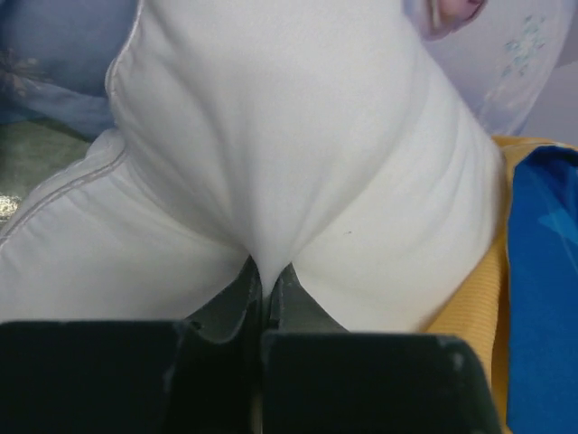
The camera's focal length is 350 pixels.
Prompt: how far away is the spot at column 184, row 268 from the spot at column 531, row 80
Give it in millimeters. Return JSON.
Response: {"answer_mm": 435}

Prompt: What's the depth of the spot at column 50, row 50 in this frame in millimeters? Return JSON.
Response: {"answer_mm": 202}

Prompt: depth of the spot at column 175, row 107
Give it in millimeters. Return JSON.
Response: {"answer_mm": 128}

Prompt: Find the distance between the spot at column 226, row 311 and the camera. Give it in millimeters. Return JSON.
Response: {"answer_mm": 86}

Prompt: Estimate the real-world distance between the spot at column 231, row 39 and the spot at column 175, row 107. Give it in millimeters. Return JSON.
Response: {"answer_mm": 31}

